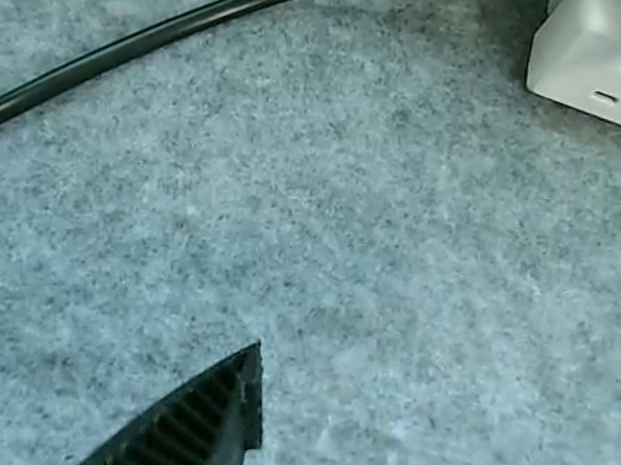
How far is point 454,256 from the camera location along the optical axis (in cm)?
16.3

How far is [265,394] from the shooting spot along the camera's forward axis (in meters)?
0.145

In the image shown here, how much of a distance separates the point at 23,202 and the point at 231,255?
0.047 m

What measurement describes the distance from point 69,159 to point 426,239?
8.6 centimetres

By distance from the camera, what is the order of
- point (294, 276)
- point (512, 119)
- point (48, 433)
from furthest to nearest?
point (512, 119) > point (294, 276) > point (48, 433)

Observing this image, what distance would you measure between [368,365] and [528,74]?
89 mm

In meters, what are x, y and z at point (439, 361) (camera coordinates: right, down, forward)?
(0.031, 0.031, 0.155)

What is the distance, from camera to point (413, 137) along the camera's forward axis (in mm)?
170

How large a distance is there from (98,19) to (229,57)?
0.105ft

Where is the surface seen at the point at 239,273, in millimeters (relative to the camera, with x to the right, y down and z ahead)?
(-16, 10, 150)

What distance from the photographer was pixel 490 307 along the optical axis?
162 millimetres

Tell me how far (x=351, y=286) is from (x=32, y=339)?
7.1 cm

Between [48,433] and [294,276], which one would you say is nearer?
[48,433]

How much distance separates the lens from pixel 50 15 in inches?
6.21

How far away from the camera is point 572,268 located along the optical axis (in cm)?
17.0

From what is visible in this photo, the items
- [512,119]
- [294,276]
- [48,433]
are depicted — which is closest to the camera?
[48,433]

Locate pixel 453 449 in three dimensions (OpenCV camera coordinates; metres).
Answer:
(0.033, 0.050, 0.150)

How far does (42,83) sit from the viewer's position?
5.84 inches

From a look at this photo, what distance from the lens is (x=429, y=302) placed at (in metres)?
0.159

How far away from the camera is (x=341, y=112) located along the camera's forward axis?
0.550ft

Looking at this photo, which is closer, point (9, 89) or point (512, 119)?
point (9, 89)

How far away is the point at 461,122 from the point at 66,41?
0.100m
